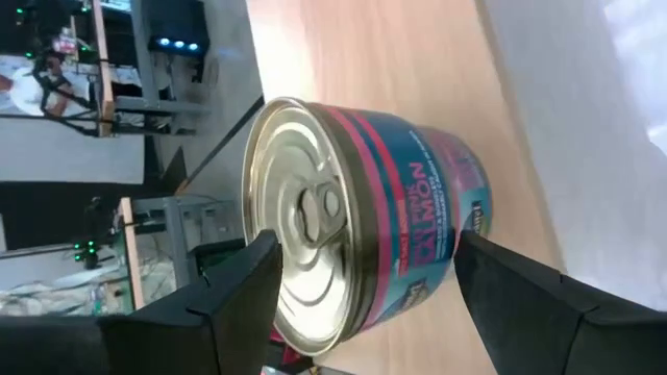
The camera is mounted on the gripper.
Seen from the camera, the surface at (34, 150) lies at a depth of 2.9 m.
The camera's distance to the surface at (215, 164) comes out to 3.1 m.
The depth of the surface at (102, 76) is 2.8 m.
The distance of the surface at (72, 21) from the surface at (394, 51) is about 3.7 m.
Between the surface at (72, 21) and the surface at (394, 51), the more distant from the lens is the surface at (72, 21).
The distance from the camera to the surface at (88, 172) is 3.1 m.
